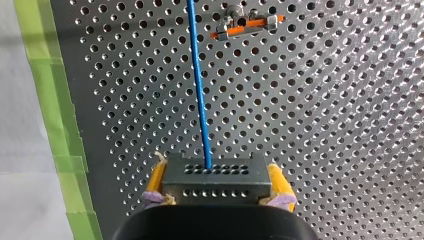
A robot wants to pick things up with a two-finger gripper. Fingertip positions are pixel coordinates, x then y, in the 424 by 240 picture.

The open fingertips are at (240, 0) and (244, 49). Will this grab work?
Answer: Yes

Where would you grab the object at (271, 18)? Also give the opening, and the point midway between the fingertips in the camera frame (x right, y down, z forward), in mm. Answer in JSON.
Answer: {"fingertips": [[240, 0], [244, 49]], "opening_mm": 30, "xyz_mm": [19, -67, 196]}

